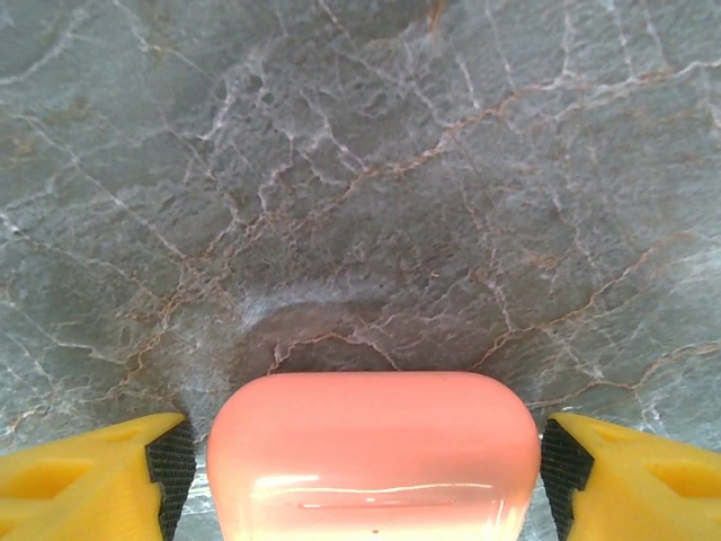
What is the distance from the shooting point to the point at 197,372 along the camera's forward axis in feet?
0.283

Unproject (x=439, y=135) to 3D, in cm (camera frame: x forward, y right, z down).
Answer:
(6.9, 1.2, -2.0)

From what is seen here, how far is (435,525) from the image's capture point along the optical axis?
74mm

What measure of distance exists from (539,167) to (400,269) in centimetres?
2.8

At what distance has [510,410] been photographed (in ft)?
0.249

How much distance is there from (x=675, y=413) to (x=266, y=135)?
0.101 metres

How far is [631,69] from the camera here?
2.56 inches

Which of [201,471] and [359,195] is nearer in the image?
[359,195]

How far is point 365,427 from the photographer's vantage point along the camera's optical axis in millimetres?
71

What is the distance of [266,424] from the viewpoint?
2.83 inches

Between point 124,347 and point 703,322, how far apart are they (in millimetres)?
112

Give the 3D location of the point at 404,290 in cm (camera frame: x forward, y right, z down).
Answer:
(8.0, 0.7, 0.4)

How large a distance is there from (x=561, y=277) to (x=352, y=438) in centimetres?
4.7

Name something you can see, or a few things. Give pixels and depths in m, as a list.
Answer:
- salmon charging case [373, 451]: 0.070 m

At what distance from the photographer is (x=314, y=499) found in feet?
0.232

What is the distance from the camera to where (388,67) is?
64 mm

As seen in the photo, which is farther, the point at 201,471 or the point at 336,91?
the point at 201,471

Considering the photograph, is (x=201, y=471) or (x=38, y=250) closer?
(x=38, y=250)
